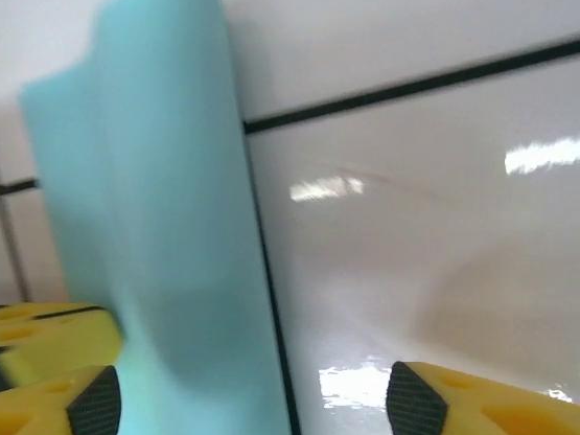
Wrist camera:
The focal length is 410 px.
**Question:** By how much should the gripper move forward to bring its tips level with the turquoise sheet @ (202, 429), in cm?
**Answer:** 0.9 centimetres

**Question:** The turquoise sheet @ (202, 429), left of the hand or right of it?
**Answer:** left

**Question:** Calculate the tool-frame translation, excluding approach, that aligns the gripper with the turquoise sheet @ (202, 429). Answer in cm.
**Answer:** left by 1.4 centimetres, down by 2.7 centimetres

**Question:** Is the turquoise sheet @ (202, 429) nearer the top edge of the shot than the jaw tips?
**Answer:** no

